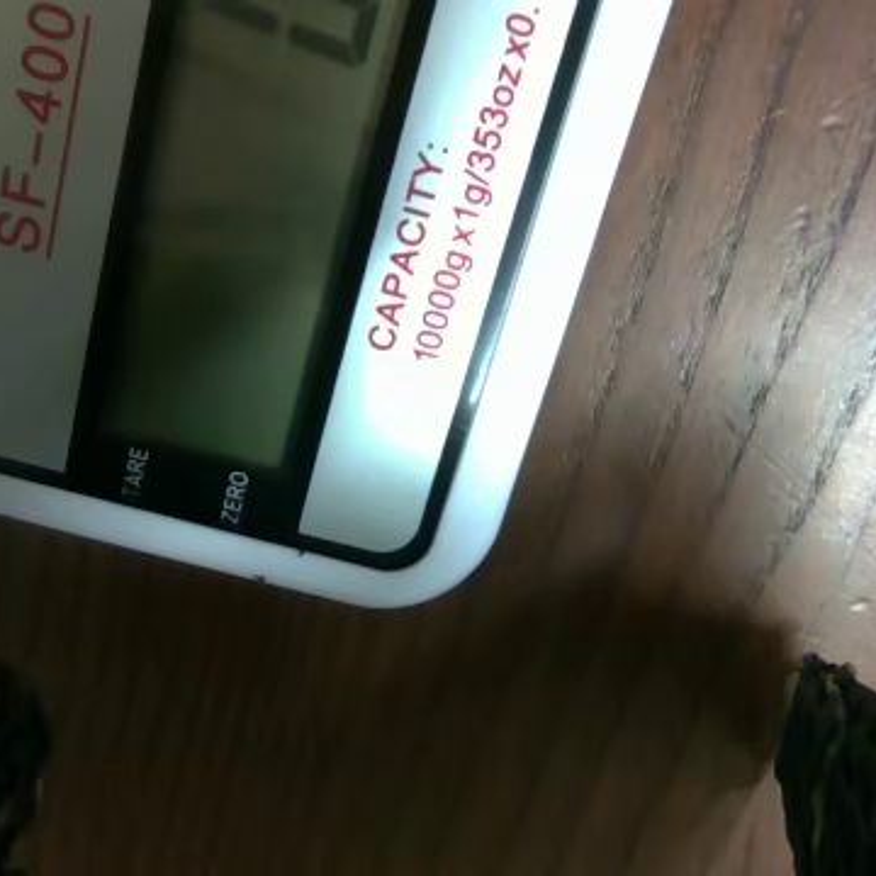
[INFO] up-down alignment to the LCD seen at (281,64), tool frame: 2.8 inches up
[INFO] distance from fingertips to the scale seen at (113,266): 2.4 inches
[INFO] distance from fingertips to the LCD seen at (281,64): 2.9 inches
